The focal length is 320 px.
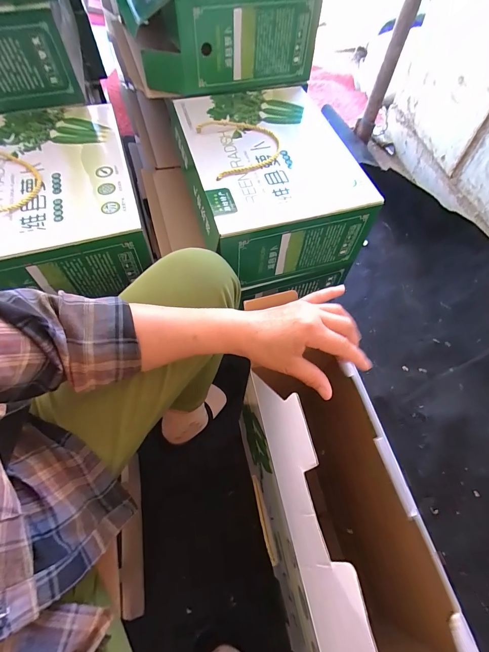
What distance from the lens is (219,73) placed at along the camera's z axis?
2.000ft

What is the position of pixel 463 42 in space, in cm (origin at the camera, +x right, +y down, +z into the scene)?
(78.6, -101.7, 114.9)

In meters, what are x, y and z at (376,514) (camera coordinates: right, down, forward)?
(0.213, 0.305, 0.517)

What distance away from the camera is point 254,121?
1.930 feet

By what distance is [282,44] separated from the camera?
0.601 meters

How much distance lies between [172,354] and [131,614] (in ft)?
1.698

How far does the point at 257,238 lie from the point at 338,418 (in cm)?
35.5

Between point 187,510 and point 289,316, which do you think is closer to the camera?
point 289,316

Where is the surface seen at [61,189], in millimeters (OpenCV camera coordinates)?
(-278, -207, 486)

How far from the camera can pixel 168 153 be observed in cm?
95.3

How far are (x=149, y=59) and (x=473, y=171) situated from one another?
914mm

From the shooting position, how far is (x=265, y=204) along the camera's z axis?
0.489 metres

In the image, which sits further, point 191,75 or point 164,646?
point 191,75

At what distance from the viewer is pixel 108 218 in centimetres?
45.8

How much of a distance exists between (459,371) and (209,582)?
72.6 cm

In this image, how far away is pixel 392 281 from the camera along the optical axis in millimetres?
943

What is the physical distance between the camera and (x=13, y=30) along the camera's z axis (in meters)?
0.499

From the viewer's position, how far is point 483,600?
58.4cm

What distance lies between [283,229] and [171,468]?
57.1 centimetres

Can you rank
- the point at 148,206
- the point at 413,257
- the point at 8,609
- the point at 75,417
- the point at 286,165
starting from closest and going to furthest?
the point at 8,609
the point at 75,417
the point at 286,165
the point at 148,206
the point at 413,257

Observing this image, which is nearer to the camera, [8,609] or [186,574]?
[8,609]

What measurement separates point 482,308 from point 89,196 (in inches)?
37.07

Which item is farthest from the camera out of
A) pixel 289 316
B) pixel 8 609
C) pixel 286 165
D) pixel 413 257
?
pixel 413 257
